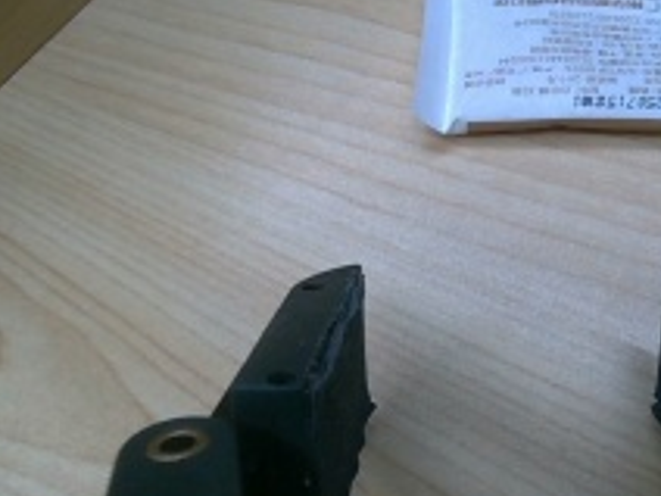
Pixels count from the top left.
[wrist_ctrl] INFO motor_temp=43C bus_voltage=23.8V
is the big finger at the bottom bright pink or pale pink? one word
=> Black
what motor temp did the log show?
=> The motor temp was 43 C.
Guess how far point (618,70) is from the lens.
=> 126 mm
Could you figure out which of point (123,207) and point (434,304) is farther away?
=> point (123,207)
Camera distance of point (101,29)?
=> 176 mm
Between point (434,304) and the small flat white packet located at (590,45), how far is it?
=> 63 mm
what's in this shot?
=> A dark gripper over a light wood-grain surface, with part of a white package with printed text at the top right.
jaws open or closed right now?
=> They're open, with a gap between them.
